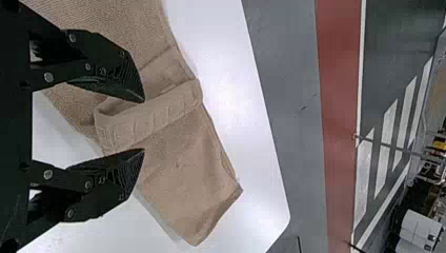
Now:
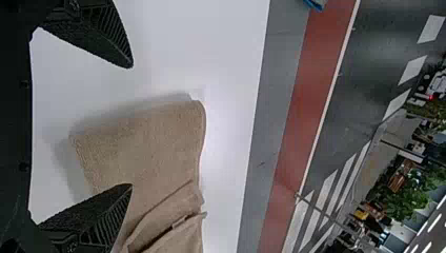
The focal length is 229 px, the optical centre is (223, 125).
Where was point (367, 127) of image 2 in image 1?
[423, 43]
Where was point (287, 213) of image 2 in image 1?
[349, 158]
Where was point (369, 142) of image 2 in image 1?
[431, 59]
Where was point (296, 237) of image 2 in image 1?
[367, 183]
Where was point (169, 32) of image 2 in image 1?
out of view
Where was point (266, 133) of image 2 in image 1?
[298, 73]
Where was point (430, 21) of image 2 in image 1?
out of view
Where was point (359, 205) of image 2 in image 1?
[436, 134]
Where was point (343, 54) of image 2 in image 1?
out of view
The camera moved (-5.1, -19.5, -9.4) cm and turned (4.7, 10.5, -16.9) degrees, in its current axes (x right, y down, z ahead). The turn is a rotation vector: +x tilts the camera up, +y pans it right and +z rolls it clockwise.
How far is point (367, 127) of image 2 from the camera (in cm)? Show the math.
Match in image 1: (423, 43)
Lens distortion: small
With the camera's turn undone = (423, 43) rotated by (-4.7, -10.5, 16.9) degrees = (367, 119)
Disparity in y = 119 - 127 = -8 px, too small to triangulate
Depth ~ 475.0 cm
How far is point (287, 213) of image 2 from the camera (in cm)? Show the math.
Match in image 1: (349, 158)
Lens distortion: small
With the camera's turn undone = (349, 158) rotated by (-4.7, -10.5, 16.9) degrees = (285, 202)
Disparity in y = 202 - 213 = -11 px
Pixels from centre = 202 - 125 = 77 px
Depth = (focal length * move down - pixels from centre * move ahead) / disparity = (229 * (-19.5) - 77 * (-9.4)) / (-11) = (-4465.5 - (-723.8)) / (-11) = -3741.7 / (-11) = 340.2 cm
